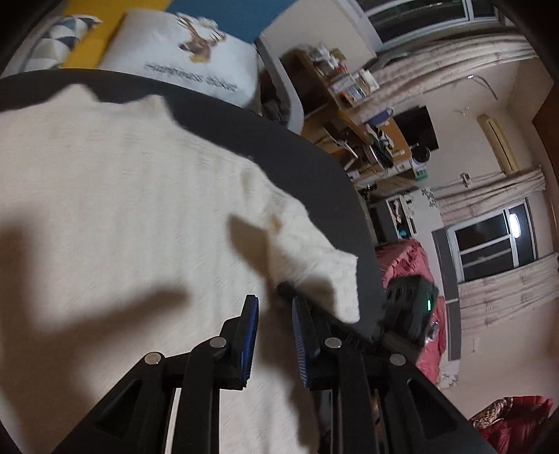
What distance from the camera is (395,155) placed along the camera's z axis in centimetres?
162.5

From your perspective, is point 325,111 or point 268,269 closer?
point 268,269

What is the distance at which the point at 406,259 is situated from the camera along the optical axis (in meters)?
1.222

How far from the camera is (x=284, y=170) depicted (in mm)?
336

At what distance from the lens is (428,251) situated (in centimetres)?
217.9

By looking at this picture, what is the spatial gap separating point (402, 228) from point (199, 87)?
2.532 m

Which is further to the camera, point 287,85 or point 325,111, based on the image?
point 325,111

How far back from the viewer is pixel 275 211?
0.259 meters

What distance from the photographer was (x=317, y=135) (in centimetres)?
99.7

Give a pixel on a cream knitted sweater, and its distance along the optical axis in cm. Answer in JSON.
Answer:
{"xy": [122, 209], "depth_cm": 13.2}

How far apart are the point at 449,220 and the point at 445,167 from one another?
0.675 meters

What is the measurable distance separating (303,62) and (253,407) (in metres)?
1.282

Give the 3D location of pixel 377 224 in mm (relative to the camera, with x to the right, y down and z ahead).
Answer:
(1223, -233, 2367)

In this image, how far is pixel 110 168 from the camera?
127 millimetres

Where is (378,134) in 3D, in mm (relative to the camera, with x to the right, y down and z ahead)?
(807, -853, 1379)

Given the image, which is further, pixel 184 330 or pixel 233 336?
pixel 184 330

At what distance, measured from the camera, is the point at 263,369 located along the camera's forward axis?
7.14 inches

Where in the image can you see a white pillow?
(188, 63)

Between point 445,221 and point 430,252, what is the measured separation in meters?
0.458

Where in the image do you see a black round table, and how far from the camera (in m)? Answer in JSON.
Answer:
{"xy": [297, 149], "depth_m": 0.393}

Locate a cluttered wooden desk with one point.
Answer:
[367, 132]
